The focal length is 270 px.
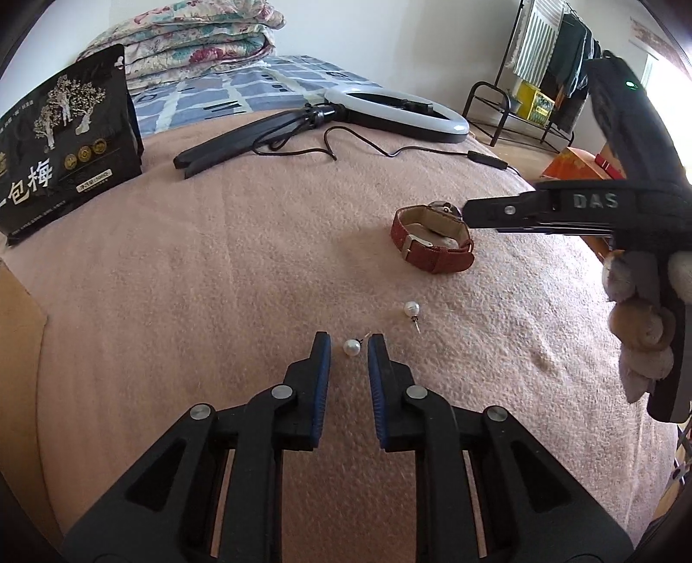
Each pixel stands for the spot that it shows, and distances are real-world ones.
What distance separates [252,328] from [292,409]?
0.07 metres

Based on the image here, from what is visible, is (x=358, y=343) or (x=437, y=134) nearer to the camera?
(x=358, y=343)

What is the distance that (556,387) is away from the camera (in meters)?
0.13

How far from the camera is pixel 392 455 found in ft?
0.33

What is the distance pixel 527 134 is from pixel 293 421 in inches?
115.65

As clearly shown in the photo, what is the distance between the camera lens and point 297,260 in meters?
0.16

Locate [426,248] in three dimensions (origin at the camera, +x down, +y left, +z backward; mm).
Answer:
(-16, -50, -163)

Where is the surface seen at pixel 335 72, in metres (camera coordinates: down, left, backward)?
(-0.674, 0.038, -0.710)

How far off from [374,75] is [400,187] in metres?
1.51

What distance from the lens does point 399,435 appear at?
0.06 m

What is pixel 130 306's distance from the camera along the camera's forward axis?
4.80 inches

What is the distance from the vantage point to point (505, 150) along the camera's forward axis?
1391mm

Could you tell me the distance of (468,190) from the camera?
25.7 centimetres

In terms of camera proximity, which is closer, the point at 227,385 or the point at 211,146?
the point at 227,385

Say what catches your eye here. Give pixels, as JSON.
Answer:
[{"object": "ring light", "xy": [398, 114]}, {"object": "brown-strap wristwatch", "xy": [430, 241]}, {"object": "black snack bag", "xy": [65, 147]}]

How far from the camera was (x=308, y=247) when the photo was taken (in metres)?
0.17
